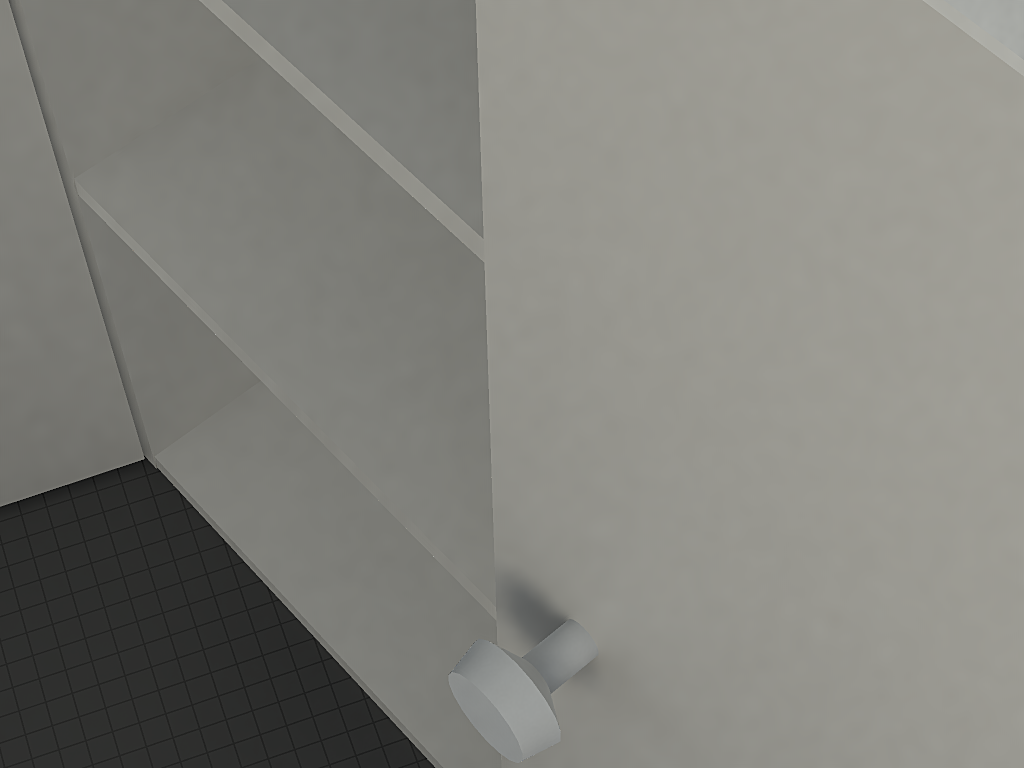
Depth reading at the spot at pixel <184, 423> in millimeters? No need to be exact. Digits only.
765
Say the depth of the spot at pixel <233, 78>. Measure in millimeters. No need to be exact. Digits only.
652
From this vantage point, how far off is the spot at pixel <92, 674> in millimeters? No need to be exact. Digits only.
730
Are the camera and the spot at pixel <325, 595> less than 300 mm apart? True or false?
false
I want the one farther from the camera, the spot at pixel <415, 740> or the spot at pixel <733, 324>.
spot at pixel <415, 740>
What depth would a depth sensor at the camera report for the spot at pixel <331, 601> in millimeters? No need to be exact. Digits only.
735
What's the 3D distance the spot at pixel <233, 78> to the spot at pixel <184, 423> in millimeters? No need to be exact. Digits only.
158
